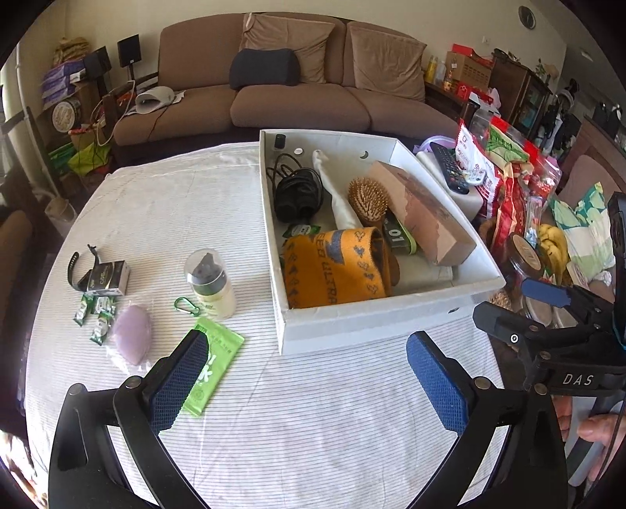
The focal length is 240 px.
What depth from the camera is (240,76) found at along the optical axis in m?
1.002

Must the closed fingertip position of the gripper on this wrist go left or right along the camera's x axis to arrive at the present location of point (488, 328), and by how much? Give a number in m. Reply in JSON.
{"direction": "right", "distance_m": 0.115}

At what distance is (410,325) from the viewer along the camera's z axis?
277 mm

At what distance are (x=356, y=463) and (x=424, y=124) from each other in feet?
4.514

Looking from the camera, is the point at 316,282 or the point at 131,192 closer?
the point at 316,282

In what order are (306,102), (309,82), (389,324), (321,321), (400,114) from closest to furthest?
(321,321) < (389,324) < (306,102) < (400,114) < (309,82)

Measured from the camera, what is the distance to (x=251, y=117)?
883 mm

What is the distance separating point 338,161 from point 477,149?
31.6cm

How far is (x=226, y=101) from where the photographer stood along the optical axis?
89.8 cm

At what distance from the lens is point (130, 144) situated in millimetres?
812

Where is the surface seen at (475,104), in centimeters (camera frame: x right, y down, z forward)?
(128.6, -118.6, 121.1)

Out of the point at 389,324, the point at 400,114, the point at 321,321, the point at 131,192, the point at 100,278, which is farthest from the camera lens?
the point at 400,114

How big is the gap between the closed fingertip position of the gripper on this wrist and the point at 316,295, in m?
0.164

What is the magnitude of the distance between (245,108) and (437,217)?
930 mm

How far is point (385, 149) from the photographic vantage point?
0.499 m

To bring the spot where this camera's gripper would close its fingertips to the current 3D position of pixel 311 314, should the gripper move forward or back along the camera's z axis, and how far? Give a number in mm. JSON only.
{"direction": "forward", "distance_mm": 69}

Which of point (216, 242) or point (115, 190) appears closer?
point (216, 242)

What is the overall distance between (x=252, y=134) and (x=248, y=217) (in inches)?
28.58

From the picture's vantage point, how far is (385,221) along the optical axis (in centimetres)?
37.9

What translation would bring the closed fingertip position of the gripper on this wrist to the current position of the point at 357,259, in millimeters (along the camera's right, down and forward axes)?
(54, -36, 126)

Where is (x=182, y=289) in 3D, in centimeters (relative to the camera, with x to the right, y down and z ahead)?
(-18.5, 4.4, 32.0)

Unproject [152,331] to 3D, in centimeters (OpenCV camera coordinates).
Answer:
(-21.6, 9.9, 27.4)

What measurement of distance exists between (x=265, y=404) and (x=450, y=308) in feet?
0.843

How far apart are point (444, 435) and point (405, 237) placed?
0.986 ft

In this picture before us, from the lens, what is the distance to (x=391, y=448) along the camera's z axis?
0.702 ft

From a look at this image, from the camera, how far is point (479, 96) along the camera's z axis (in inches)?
48.39

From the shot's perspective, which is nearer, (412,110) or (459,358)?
(459,358)
